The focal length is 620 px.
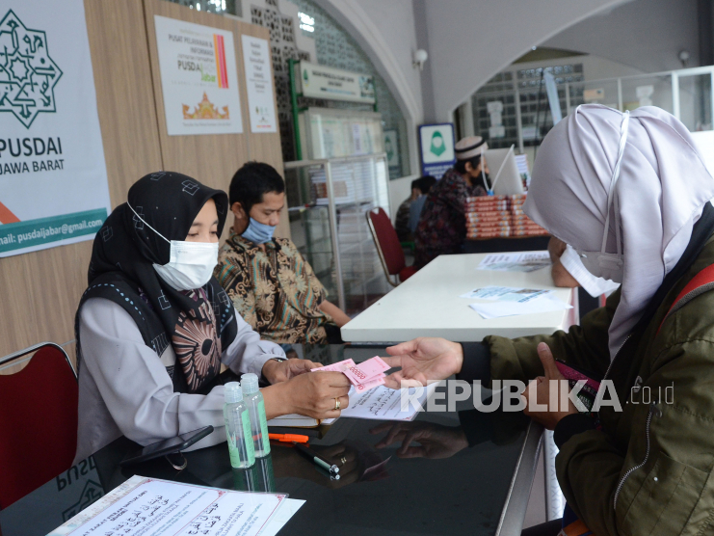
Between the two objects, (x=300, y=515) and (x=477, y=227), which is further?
(x=477, y=227)

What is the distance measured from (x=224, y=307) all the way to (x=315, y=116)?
4.19 meters

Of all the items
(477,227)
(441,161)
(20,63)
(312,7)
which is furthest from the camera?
(441,161)

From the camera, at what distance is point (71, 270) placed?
2.65 metres

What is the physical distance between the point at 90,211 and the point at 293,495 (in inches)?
83.4

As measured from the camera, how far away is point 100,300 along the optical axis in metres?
1.41

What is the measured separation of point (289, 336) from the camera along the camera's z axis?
8.45 feet

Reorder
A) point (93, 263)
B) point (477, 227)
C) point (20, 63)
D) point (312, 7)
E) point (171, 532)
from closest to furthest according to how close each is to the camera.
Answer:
point (171, 532)
point (93, 263)
point (20, 63)
point (477, 227)
point (312, 7)

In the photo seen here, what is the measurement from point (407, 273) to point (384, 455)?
315 centimetres

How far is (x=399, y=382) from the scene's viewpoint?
146cm

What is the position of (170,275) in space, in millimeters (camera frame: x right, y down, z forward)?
(-464, 18, 1533)

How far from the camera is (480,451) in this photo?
1.14 meters

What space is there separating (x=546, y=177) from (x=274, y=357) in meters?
0.90

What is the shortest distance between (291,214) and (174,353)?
365cm

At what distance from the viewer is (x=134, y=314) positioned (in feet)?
4.63

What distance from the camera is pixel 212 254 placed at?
1580mm

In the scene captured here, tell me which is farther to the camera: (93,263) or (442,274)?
(442,274)

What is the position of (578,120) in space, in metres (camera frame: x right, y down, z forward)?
(0.41, -0.28, 1.17)

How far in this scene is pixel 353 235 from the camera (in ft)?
18.4

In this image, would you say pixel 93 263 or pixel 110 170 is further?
pixel 110 170

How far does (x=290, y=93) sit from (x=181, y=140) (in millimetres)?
2554

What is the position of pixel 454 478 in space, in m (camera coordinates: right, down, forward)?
(0.16, 0.35, 1.05)

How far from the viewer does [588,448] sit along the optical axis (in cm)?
109
